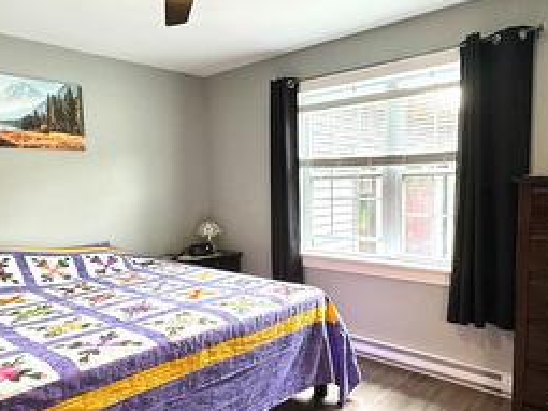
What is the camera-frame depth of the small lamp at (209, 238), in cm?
404.3
